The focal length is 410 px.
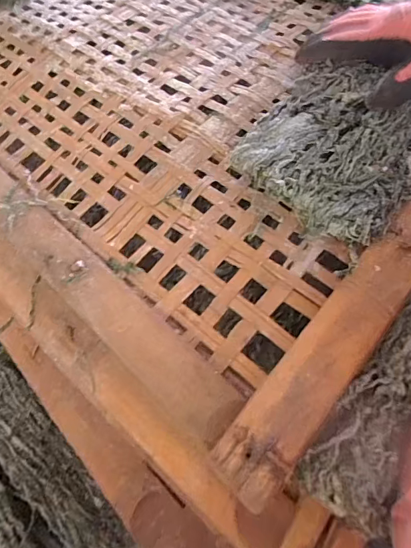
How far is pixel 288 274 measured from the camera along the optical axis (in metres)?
0.276

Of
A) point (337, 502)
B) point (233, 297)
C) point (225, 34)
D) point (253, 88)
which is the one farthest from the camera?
point (225, 34)

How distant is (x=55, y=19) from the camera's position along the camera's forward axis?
1.307 ft

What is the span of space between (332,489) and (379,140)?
22.3cm

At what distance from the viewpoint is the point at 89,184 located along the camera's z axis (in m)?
0.320

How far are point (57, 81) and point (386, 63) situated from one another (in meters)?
0.297

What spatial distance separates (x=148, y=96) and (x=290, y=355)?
0.244 meters

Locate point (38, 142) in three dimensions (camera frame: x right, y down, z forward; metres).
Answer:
(-0.146, -0.118, 0.342)

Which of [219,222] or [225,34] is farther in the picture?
[225,34]

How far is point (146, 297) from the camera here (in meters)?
0.281

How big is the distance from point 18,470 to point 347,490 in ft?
0.997

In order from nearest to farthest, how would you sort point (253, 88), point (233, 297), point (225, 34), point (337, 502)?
point (337, 502), point (233, 297), point (253, 88), point (225, 34)

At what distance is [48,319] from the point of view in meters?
0.327

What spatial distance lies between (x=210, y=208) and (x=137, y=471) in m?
0.199

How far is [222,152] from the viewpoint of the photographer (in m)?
0.314

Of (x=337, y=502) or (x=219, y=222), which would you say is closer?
(x=337, y=502)

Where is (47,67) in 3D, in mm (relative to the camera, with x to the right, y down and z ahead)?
(-156, -205, 367)

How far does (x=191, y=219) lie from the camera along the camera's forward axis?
296mm

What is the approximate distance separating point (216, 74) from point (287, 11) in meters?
0.135

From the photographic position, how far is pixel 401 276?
26.2cm

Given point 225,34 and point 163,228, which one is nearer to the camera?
point 163,228

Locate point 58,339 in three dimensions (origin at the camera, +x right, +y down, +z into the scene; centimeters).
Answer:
(-10.9, 4.2, 32.0)

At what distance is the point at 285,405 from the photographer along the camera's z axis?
0.238 meters
